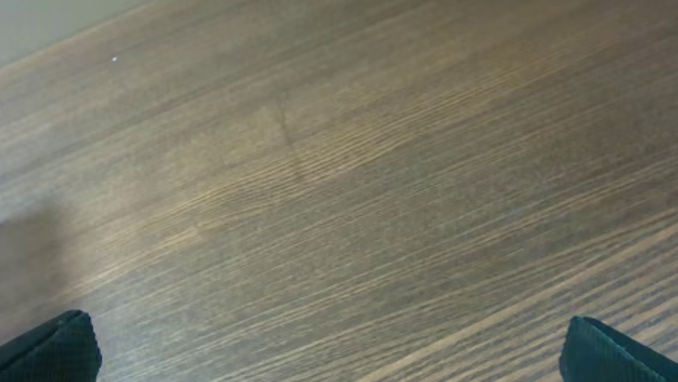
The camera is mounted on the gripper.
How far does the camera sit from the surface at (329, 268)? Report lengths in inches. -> 10.5 in
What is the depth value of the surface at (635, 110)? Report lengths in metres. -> 0.280 m
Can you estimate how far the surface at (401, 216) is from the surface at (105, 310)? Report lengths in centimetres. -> 18.3 cm
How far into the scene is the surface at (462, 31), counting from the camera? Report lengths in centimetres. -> 36.6 cm
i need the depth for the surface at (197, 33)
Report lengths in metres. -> 0.471 m
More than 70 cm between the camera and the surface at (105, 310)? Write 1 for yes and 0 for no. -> 0
